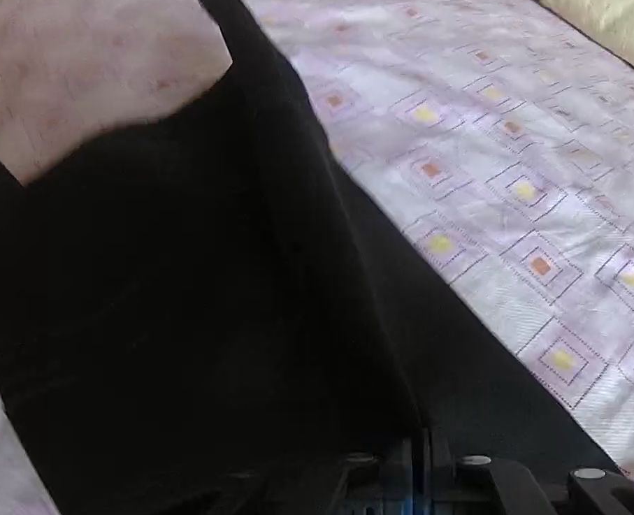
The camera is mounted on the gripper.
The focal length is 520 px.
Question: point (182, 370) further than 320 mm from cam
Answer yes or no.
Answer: no

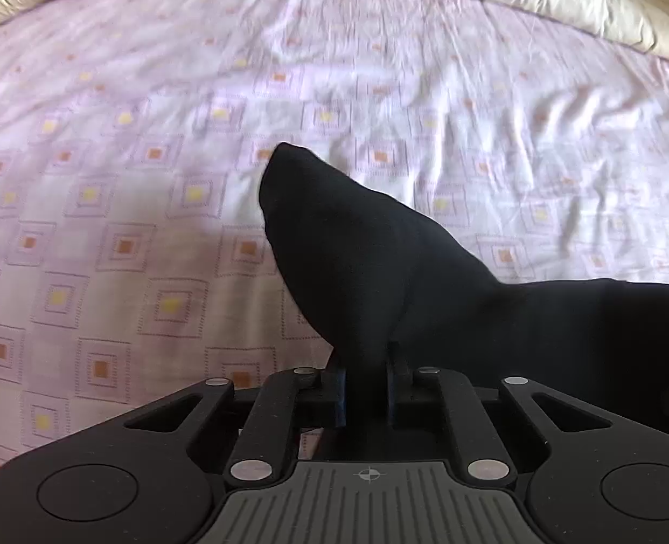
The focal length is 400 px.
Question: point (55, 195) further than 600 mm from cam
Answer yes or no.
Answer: no

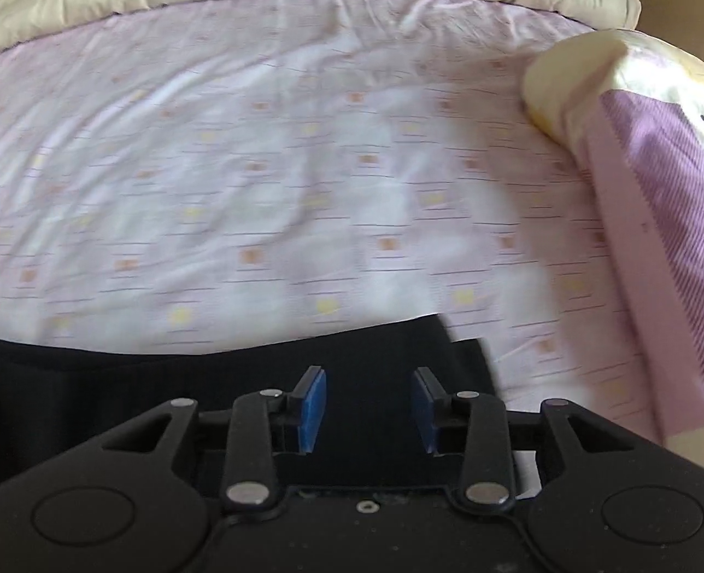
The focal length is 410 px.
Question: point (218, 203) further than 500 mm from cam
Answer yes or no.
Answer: no

